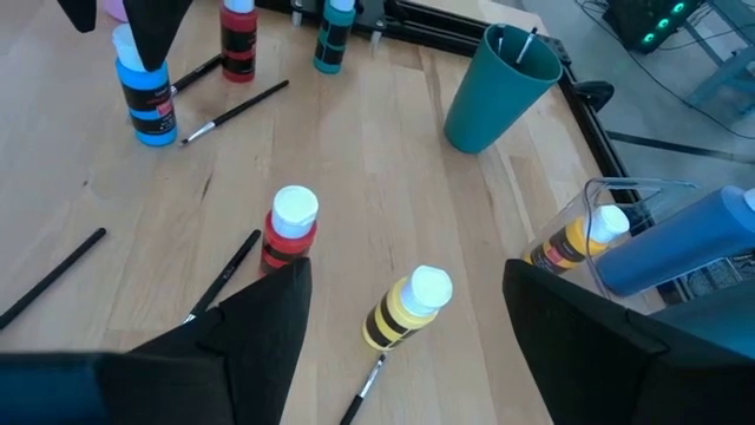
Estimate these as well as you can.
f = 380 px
With the photo rotated by one half turn, is the red bottle seen at [244, 19] to the right or left of the blue bottle seen at [706, 234]?
Right
Starting at the yellow bottle seen at [557, 255] in the picture, which direction, left or right, leads horizontally to the yellow-striped bottle seen at [405, 312]?
Left
With y growing downward, would a filter keeping objects whose y is greater than the y of the red bottle seen at [244, 19] keep the blue bottle seen at [706, 234]?
Yes
Hit the yellow bottle seen at [557, 255] from its left side, as seen in the image: would it move toward the picture's middle?
No
Moving straight from the camera at a steady speed, which of the yellow-striped bottle seen at [405, 312] or the red bottle seen at [244, 19] would be reached later?
The red bottle
In the camera's view, shifting the gripper which way, left or right, would narrow the sideways gap to the red bottle seen at [244, 19]?
Left
